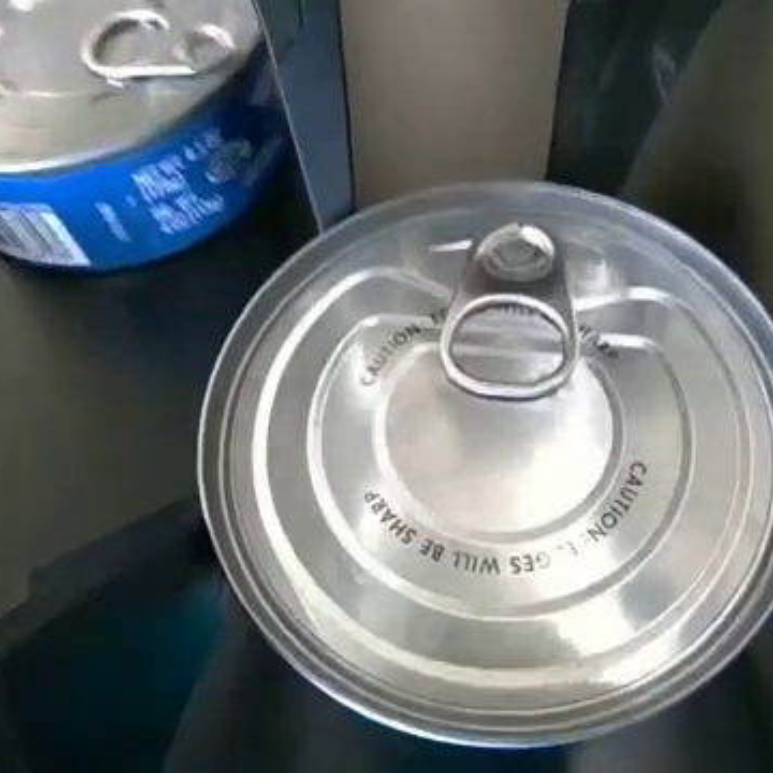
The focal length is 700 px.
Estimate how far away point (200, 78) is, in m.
0.14
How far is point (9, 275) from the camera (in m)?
0.15
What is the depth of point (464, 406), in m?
0.09
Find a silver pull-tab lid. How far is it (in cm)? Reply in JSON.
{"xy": [514, 280], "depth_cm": 10.0}
